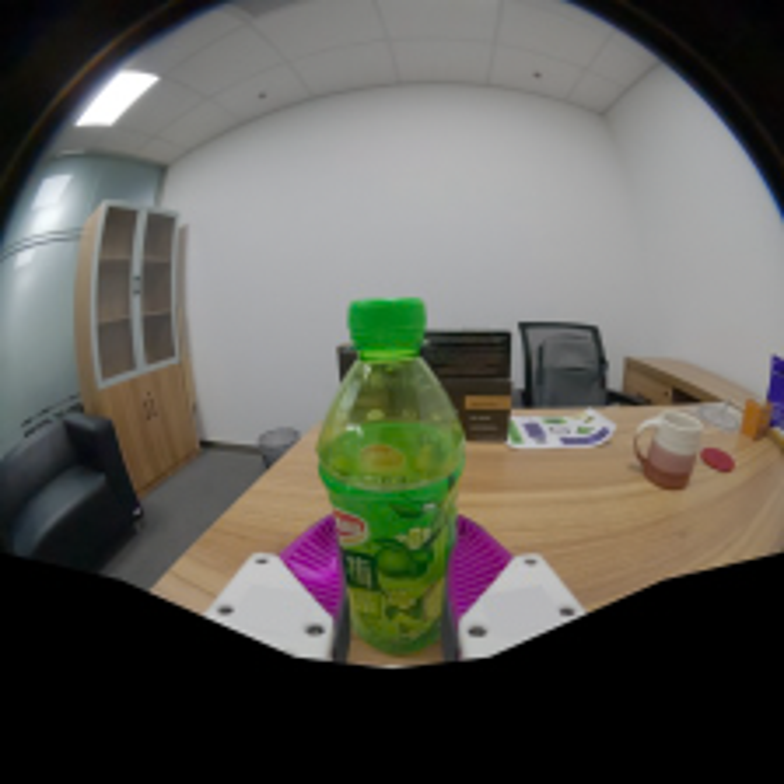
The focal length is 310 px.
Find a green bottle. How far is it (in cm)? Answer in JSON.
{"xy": [390, 449], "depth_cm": 8.7}
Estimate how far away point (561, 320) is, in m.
1.529
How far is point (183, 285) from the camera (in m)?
1.782
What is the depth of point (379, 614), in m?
0.107
